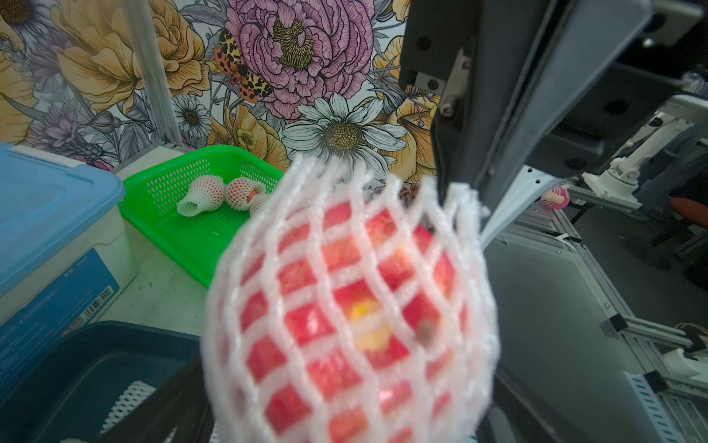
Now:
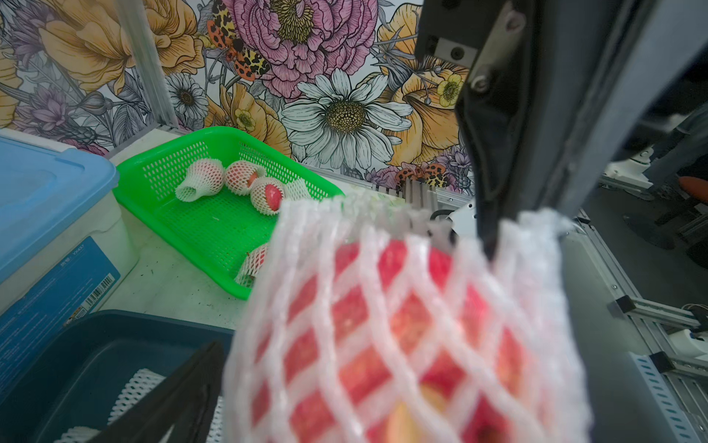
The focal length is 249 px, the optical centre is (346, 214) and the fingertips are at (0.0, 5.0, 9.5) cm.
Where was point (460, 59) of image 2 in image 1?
[435, 89]
